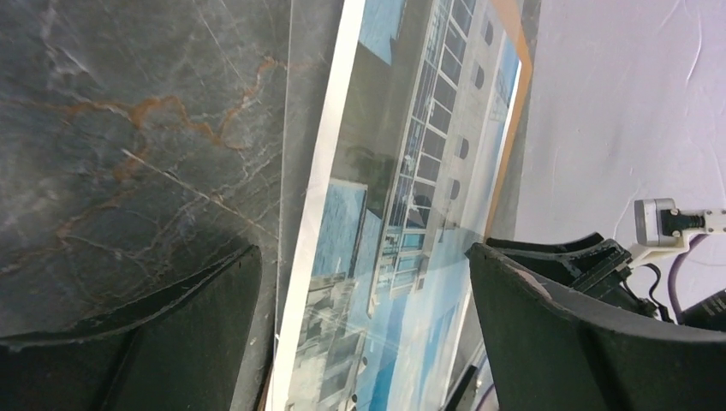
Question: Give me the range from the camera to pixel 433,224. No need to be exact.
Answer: 29 centimeters.

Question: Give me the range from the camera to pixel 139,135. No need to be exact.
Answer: 11 centimeters.

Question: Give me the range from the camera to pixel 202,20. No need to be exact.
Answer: 12 centimeters.

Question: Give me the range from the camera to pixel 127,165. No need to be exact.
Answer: 11 centimeters.

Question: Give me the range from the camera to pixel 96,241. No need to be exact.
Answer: 10 centimeters.

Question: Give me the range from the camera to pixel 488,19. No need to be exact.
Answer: 30 centimeters.

